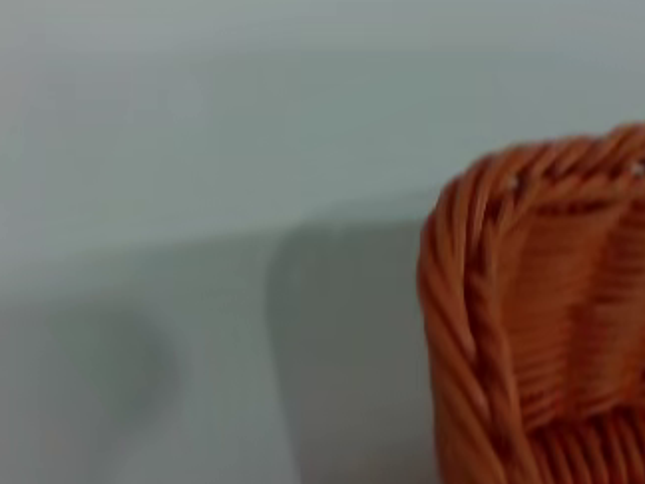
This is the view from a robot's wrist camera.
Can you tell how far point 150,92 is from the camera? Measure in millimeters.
The camera is 390 millimeters from point 150,92.
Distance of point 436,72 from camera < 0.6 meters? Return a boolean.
true
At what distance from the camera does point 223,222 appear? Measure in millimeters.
Roughly 374 millimeters.
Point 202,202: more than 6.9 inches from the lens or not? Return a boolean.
true
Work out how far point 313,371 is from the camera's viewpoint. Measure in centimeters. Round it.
Approximately 36 centimeters.
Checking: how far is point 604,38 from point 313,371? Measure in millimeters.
Around 188 millimeters.
